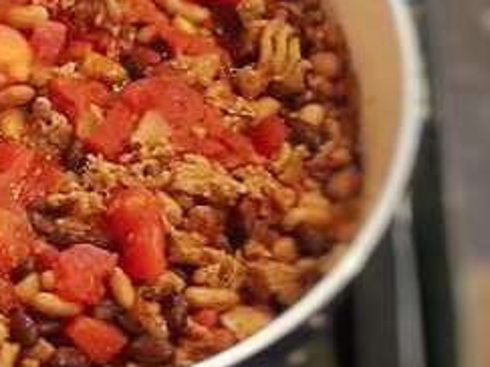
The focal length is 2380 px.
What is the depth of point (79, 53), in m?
0.663
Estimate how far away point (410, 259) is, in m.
0.696
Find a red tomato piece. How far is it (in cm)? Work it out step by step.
Position in the image: (138, 232)
Edge pixels: (128, 188), (148, 281)
Size in the image = √((148 − 128)² + (281 − 188)²) = 95 px
Physical size ≈ 2.6 cm
Distance = focal length × physical size / size in the image = 2380 × 2.6 / 95 = 65.1 cm
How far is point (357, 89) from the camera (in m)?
0.659
